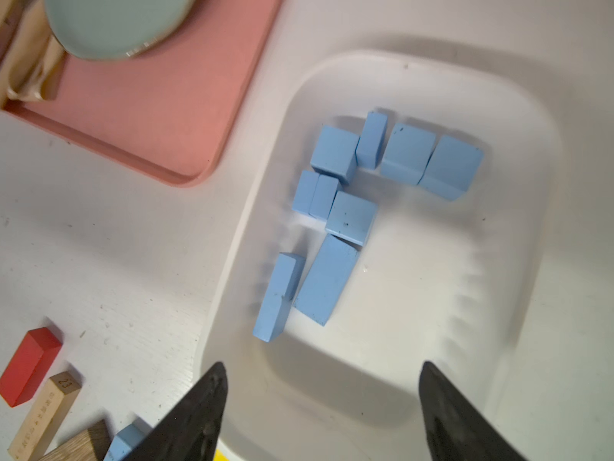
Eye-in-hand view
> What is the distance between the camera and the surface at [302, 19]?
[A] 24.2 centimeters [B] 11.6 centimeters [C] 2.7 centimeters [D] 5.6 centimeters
[A] 24.2 centimeters
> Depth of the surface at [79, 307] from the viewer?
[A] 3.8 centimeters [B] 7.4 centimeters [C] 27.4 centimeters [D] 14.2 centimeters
[C] 27.4 centimeters
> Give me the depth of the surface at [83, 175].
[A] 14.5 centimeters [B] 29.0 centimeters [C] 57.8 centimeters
[B] 29.0 centimeters
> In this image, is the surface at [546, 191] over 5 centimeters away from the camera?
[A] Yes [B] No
[A] Yes
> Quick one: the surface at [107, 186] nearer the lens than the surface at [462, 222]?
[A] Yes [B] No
[B] No
